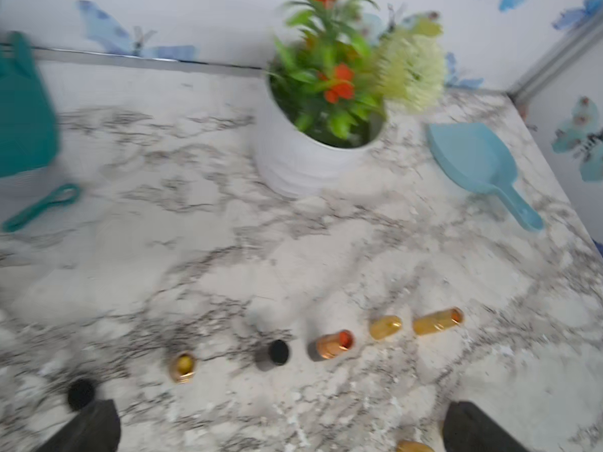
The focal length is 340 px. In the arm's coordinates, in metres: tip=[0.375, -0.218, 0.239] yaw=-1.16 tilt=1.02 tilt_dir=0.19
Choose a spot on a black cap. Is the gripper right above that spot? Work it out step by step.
Black cap: pixel (81, 393)
Going straight down, the gripper lands at: (188, 424)
Offset right in the image ≈ -0.082 m
Offset up in the image ≈ 0.019 m
Image right, in the arm's axes = (cos(yaw), sin(yaw)) = (cos(-1.16), sin(-1.16)) = (0.399, -0.917)
Image up, in the arm's axes = (-sin(yaw), cos(yaw)) = (0.917, 0.399)
Move = offset right * image right + offset up * image up = -0.082 * (0.399, -0.917) + 0.019 * (0.917, 0.399) = (-0.015, 0.083) m
Target = tip + move = (0.375, -0.218) + (-0.015, 0.083) = (0.360, -0.135) m
Length of the move = sqrt((-0.015)^2 + 0.083^2) = 0.084 m
Lined up (within 0.02 m)? 0.084 >= 0.02, so no
